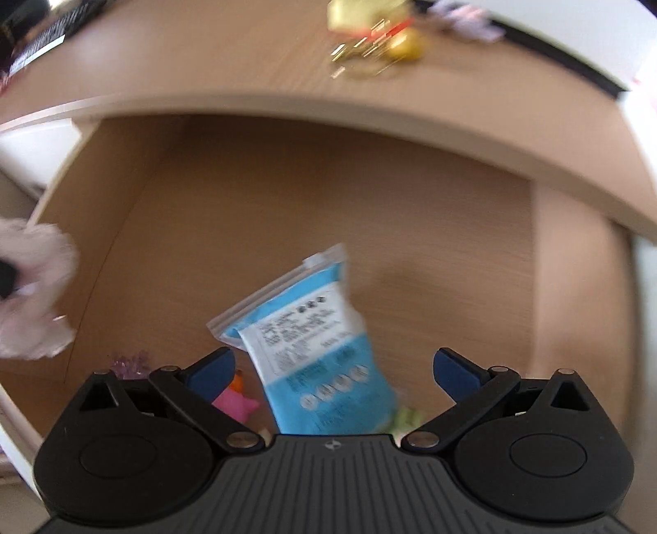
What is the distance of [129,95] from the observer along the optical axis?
12.2 centimetres

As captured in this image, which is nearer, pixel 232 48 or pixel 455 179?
pixel 232 48

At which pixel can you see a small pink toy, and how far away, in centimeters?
[236, 405], 17.2 centimeters

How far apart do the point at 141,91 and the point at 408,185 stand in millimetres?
206

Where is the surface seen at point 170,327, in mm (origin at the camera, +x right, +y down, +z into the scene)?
(-122, 34, 201)

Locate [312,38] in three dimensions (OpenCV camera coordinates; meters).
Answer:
(-0.013, -0.133, 0.129)

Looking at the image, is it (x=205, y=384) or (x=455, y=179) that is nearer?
(x=205, y=384)

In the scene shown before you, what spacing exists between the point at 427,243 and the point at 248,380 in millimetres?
159

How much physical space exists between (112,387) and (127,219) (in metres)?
0.232

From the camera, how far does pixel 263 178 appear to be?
0.241 m

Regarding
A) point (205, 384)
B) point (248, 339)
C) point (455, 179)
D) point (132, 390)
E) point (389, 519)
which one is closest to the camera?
point (389, 519)

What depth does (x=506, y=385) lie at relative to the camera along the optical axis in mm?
75

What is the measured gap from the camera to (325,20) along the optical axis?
137mm

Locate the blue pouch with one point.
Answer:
(316,362)

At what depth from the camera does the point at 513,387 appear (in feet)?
0.241

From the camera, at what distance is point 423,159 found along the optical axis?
0.244 m

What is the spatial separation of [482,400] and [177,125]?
33.1 centimetres

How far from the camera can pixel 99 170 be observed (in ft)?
0.600

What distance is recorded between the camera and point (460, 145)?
114mm
